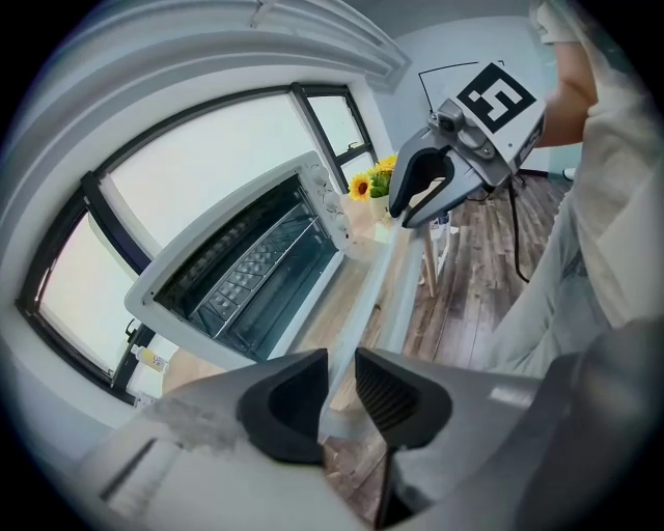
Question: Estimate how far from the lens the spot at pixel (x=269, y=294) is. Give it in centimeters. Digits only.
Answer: 43.7

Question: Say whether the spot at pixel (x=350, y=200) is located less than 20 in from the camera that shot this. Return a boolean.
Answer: False

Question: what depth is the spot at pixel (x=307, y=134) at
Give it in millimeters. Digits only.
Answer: 1141

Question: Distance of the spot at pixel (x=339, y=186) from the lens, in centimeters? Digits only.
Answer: 145.5

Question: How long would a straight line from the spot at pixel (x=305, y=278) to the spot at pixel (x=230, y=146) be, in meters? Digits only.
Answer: 1.113

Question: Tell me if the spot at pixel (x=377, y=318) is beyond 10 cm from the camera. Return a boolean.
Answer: True

